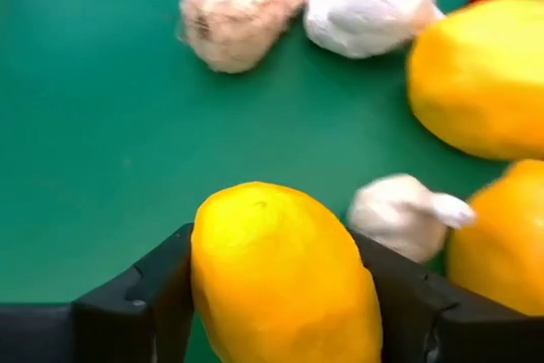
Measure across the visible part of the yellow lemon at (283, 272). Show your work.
Physical span ≈ 4.3 cm
Edges: (191, 272), (369, 272)
Apparent span = 369 − 191 = 178 px
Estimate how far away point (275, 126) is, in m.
0.144
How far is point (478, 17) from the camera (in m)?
0.115
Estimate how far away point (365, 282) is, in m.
0.074
